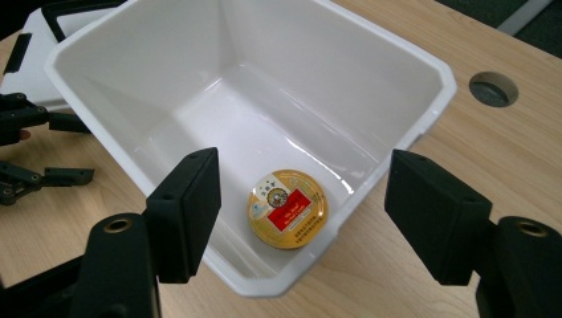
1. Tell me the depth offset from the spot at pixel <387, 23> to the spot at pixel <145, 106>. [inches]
-3
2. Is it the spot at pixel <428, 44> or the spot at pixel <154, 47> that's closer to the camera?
spot at pixel <154, 47>
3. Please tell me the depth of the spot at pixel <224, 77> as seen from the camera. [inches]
14
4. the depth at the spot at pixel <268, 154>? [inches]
12
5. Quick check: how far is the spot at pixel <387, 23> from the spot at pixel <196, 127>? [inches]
11
